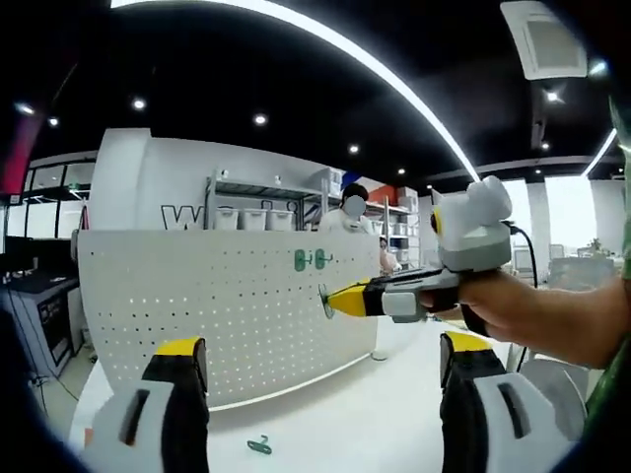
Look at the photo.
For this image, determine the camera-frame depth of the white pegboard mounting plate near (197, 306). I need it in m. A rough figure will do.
The camera is 0.30 metres from the white pegboard mounting plate near (197, 306).
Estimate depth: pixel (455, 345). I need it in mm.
Estimated at 79 millimetres.
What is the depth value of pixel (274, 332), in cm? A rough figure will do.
Roughly 39 centimetres from the viewpoint.
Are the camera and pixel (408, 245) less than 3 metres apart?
No
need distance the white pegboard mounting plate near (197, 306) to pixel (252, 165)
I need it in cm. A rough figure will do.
Best guess: 293 centimetres.
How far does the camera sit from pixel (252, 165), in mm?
The depth is 2833 millimetres.
